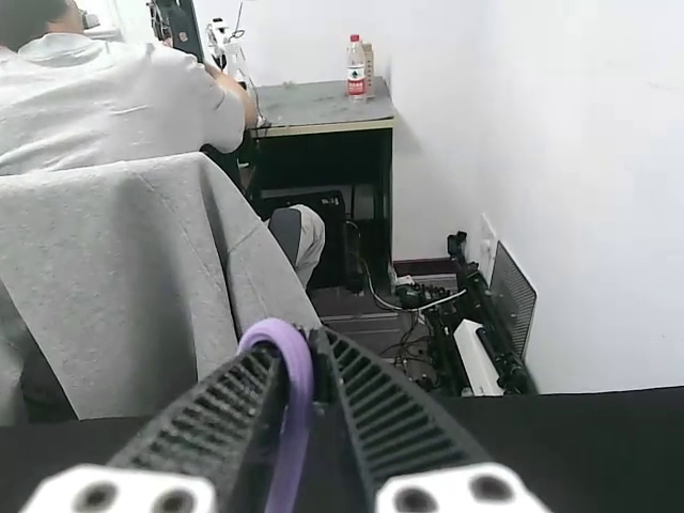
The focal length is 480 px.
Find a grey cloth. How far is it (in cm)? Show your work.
Location: (129, 278)
Edges: (25, 321), (247, 206)
Apparent size = sqrt((247 - 25)^2 + (321 - 206)^2) = 250 px
Real size ≈ 30.7 cm
Depth = focal length * real size / apparent size = 480 * 30.7 / 250 = 58.9 cm
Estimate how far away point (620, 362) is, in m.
0.853
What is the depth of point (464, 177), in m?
1.683
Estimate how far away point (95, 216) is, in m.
0.552
